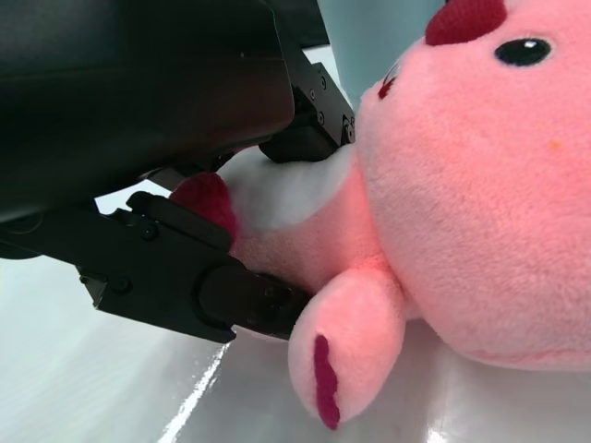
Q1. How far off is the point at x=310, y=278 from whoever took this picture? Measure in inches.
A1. About 4.3 inches.

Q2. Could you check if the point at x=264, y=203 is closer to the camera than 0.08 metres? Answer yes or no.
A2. no

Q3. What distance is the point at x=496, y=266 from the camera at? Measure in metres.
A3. Close to 0.074 metres.

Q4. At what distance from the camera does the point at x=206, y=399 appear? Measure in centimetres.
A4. It's roughly 14.2 centimetres from the lens.

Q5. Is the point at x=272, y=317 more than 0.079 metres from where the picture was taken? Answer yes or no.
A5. yes

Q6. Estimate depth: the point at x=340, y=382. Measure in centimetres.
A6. The depth is 8.3 centimetres.

